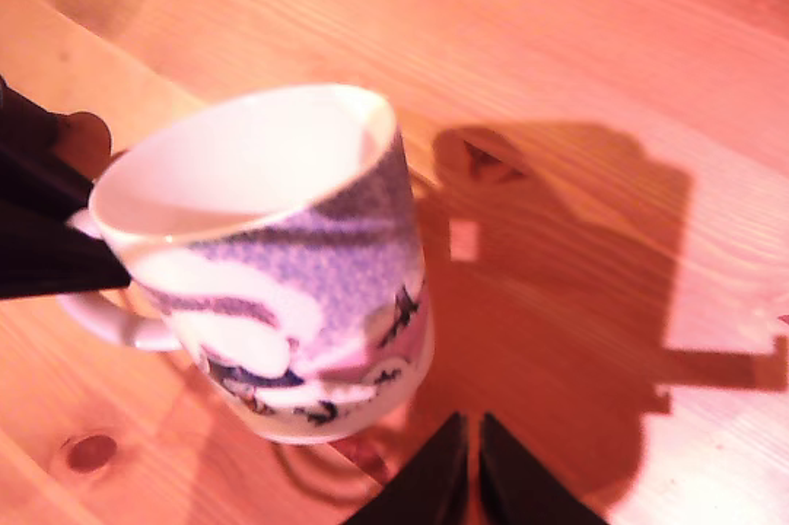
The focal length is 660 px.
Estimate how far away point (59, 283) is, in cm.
19.0
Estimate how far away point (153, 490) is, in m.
0.301
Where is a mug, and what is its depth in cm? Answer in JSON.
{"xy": [250, 292], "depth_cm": 16.2}
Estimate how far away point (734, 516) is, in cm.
24.2
